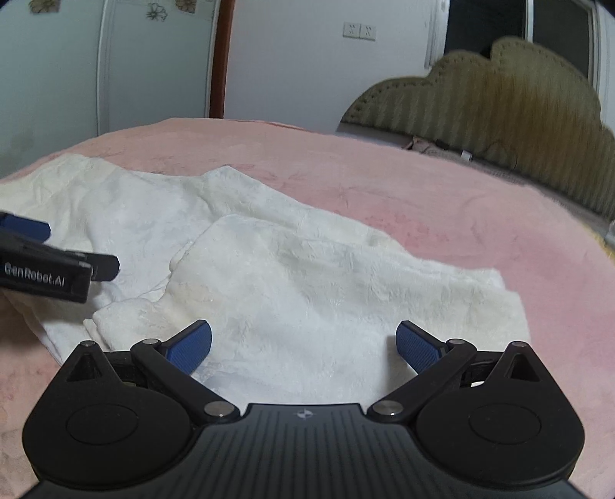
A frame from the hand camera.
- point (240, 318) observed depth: 0.154 m.
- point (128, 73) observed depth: 0.856 m.
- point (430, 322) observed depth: 0.159 m.
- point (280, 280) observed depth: 0.175 m.
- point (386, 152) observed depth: 0.644 m.
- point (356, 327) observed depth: 0.160 m.
